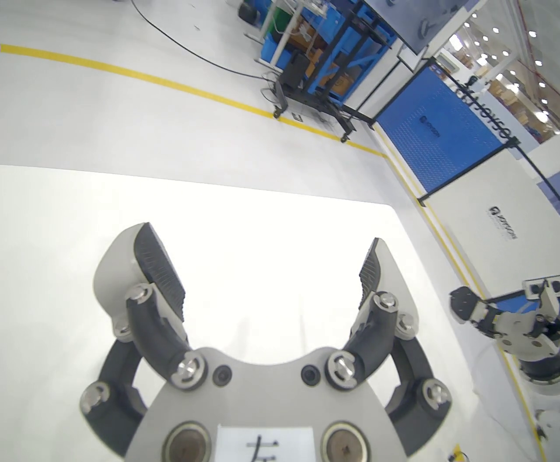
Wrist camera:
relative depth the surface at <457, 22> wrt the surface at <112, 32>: 1.9 feet
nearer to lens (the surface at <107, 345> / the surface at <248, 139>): The surface at <107, 345>
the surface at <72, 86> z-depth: 3.5 feet
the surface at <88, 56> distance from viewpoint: 4.0 feet
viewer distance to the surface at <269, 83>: 7.3 feet
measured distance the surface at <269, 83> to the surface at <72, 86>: 5.8 feet
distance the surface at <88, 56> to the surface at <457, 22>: 11.8 feet
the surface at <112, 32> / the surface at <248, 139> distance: 4.4 feet
